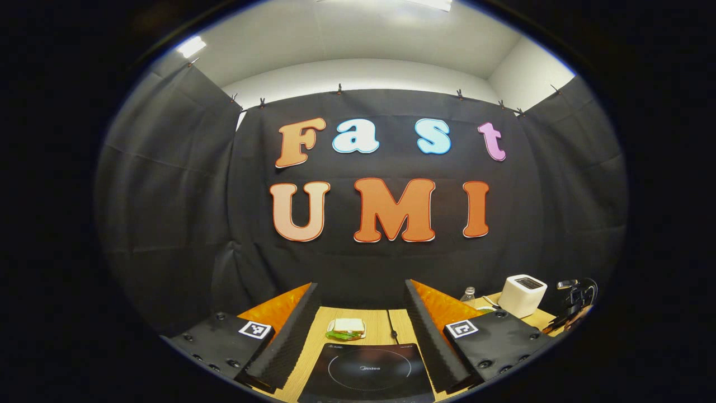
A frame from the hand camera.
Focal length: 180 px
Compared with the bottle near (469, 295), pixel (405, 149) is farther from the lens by 36.0 cm.
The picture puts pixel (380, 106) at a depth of 82.8 cm.
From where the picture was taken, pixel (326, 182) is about 78.7 cm away.
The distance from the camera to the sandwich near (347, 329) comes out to 47.9 cm.
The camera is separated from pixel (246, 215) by 79.6 cm.
